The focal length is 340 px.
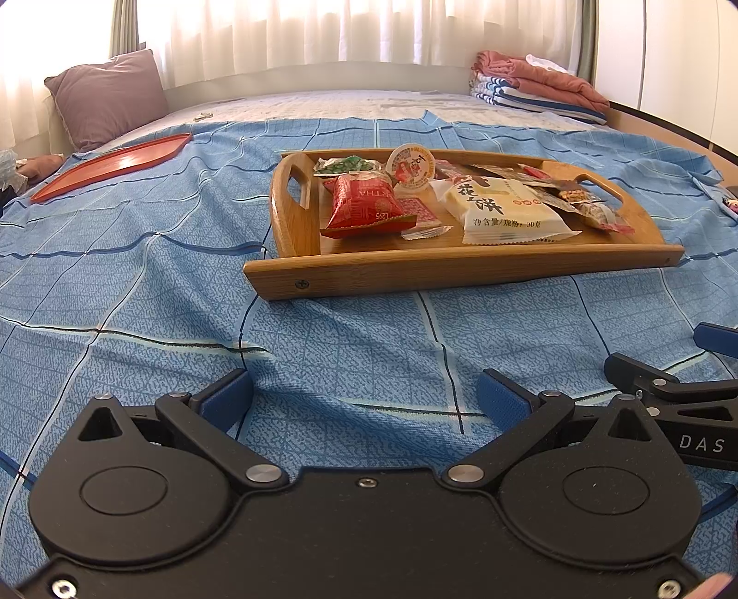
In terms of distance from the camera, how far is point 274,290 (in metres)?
0.192

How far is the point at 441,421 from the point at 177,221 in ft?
0.909

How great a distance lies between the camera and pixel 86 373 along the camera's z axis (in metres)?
0.138

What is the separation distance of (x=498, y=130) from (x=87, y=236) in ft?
2.586

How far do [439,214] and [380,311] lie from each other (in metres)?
0.120

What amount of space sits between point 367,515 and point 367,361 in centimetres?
11.0

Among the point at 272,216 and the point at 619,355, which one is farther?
the point at 272,216

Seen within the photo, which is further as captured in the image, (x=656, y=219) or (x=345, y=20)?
(x=345, y=20)

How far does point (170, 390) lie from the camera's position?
137 millimetres

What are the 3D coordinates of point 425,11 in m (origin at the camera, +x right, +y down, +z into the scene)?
(0.261, -1.276, 1.177)

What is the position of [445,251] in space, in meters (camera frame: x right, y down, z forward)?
(0.045, -0.023, 0.199)

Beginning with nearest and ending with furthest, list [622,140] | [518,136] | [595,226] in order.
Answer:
[595,226] → [518,136] → [622,140]

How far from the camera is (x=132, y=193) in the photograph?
362 mm

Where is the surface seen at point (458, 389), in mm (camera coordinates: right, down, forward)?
(40, 44, 145)

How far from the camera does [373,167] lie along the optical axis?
0.986 feet

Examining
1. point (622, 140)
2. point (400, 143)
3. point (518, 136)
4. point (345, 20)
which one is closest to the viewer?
point (400, 143)

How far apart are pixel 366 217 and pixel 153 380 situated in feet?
0.535

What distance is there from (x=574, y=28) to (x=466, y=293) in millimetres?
1991

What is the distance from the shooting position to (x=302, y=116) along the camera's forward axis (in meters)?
0.798

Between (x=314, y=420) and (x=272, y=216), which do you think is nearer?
(x=314, y=420)

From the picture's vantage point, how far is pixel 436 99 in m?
1.175

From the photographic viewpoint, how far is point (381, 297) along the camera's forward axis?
0.661 feet

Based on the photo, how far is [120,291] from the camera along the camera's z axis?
198 millimetres
